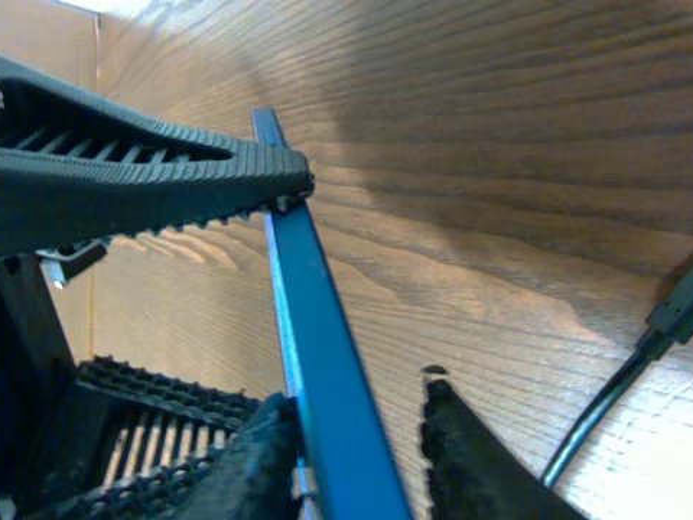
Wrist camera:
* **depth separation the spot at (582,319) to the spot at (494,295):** 2.5cm
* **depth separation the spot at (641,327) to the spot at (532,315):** 2.7cm
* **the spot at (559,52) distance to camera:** 15.2cm
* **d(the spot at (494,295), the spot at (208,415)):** 10.6cm
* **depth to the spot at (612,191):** 13.9cm
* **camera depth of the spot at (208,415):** 13.9cm
